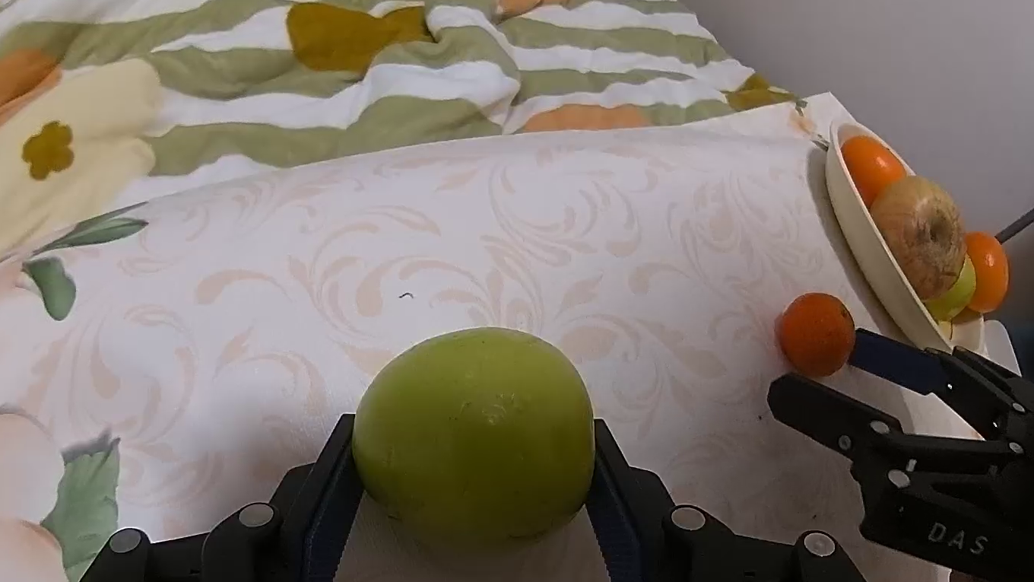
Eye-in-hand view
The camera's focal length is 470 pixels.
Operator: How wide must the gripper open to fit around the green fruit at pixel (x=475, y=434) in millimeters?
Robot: 50 mm.
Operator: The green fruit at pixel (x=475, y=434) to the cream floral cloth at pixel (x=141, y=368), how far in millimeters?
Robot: 109 mm.
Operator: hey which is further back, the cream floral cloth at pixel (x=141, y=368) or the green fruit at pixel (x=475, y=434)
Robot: The cream floral cloth.
